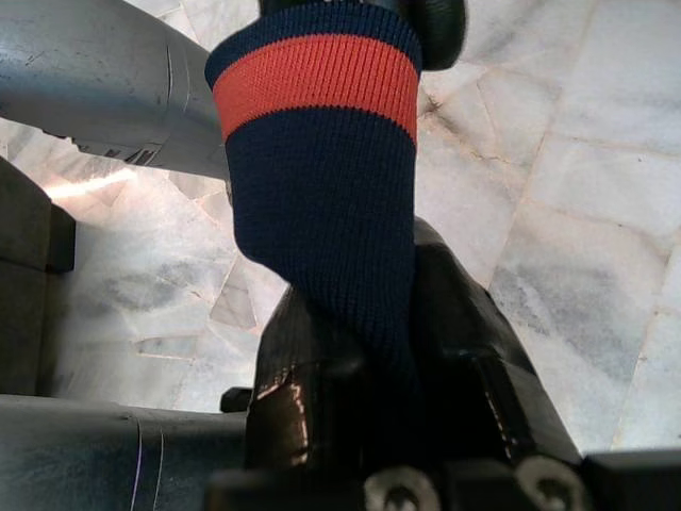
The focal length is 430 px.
What's the camera depth reading for the surface at (135, 303)?
Answer: approximately 35.1 inches
Can you tell how far the surface at (235, 358) is from the camera?
Answer: approximately 32.3 inches
More than 14 inches between the camera and the surface at (165, 384)?
Answer: yes
70 inches: is the surface at (505, 298) farther than that from the camera?
Answer: no
does the surface at (579, 332) exceed 13 inches in distance from the camera
Answer: yes
what depth is the surface at (600, 126) at
Answer: approximately 31.9 inches
How far from the camera would you say the surface at (548, 353) is?
Answer: approximately 28.0 inches
